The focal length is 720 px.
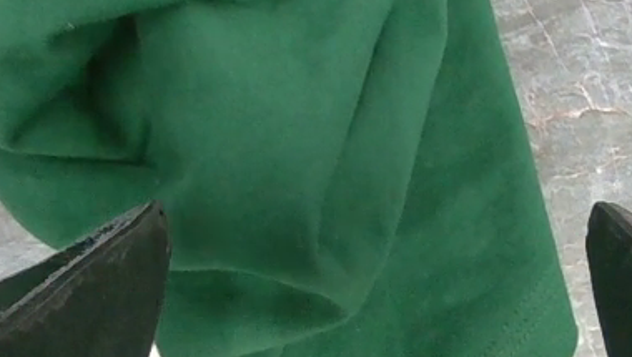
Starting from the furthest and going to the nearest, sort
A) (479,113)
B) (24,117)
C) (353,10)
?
(479,113) > (353,10) > (24,117)

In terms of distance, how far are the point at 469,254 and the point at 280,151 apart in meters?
0.076

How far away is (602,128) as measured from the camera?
232 millimetres

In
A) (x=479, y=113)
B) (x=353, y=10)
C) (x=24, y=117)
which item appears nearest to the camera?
(x=24, y=117)

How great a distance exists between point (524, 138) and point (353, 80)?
0.068 meters

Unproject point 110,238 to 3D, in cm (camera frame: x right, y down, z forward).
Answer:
(-3.5, 1.0, 12.7)

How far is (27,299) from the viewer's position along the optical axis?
100 millimetres

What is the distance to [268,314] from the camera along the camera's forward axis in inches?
7.23

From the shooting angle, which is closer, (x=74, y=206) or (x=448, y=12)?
(x=74, y=206)

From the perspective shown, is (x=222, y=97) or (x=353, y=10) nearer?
(x=222, y=97)

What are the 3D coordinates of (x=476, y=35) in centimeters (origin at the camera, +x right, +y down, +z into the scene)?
(5.1, -4.5, 22.2)

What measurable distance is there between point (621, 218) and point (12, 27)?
128mm

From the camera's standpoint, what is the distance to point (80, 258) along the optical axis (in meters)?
0.118

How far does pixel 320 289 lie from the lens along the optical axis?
0.174m

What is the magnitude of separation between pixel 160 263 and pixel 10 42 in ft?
0.185

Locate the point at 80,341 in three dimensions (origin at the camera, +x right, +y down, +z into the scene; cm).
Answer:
(-3.4, 2.4, 11.2)

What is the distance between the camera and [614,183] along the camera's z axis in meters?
0.231

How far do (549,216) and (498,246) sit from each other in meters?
0.027

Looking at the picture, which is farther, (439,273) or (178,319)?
(439,273)

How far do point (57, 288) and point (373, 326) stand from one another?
12.9 centimetres

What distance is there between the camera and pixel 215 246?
0.175 meters

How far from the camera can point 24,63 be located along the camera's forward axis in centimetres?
15.9

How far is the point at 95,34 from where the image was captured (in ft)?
0.540
